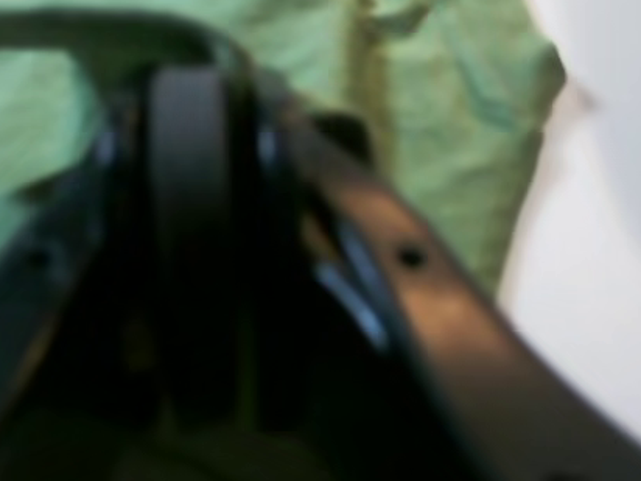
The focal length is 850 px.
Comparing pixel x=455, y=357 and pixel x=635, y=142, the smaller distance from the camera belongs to pixel x=455, y=357.
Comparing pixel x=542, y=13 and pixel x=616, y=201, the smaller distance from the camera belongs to pixel x=616, y=201.
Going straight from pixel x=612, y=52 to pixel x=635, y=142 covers 1.4 in.
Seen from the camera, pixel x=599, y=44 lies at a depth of 10.9 in.
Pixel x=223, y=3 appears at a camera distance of 10.7 in.
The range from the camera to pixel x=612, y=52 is 10.9 in.
